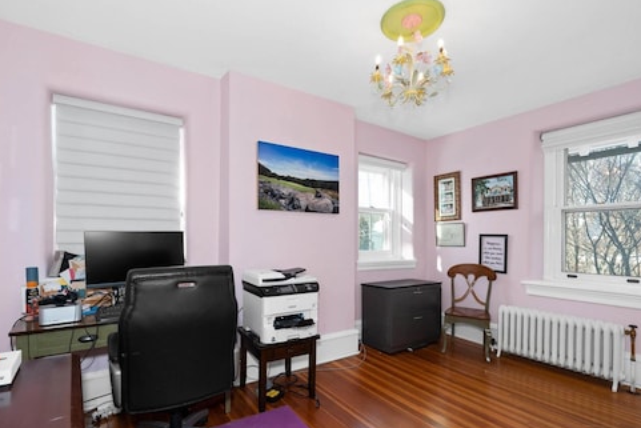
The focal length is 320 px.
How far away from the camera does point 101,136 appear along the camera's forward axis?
2486 millimetres

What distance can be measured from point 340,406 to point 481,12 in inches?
115

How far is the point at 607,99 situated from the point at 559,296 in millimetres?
1953

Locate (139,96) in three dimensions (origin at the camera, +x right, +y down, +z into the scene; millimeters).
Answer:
(-1486, -953, 2624)

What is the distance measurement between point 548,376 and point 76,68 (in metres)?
4.79

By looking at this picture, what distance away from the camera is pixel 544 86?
3081 millimetres

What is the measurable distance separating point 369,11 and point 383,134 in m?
2.25

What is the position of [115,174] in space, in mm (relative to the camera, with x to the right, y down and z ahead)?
(-1639, -313, 2524)

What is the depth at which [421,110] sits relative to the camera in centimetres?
370

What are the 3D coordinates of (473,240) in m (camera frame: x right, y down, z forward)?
(1.94, 0.35, 4.05)

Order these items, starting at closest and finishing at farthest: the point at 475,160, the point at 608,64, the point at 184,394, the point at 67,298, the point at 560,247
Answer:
the point at 184,394, the point at 67,298, the point at 608,64, the point at 560,247, the point at 475,160

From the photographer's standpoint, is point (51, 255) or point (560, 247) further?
point (560, 247)

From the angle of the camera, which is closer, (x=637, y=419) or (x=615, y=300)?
(x=637, y=419)

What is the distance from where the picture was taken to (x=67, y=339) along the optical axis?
188 centimetres

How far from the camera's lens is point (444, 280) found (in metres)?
4.28

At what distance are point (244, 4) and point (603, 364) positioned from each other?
4.08 meters

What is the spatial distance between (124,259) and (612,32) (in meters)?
3.79

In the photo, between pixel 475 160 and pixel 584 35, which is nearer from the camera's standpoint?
pixel 584 35

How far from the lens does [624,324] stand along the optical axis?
113 inches

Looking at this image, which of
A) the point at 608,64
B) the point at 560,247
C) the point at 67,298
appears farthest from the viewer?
the point at 560,247

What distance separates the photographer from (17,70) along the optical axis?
2196 millimetres

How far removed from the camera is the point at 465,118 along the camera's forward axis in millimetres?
3886

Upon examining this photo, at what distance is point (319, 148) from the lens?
131 inches
